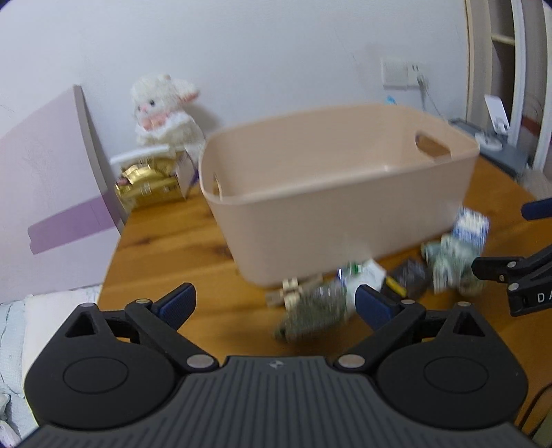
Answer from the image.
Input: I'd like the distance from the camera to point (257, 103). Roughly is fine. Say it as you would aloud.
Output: Fifty-eight centimetres
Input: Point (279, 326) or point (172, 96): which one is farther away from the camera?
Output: Point (172, 96)
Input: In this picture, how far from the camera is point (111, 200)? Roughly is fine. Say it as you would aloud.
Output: Fifty-six centimetres
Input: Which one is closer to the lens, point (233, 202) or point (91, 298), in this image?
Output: Point (233, 202)
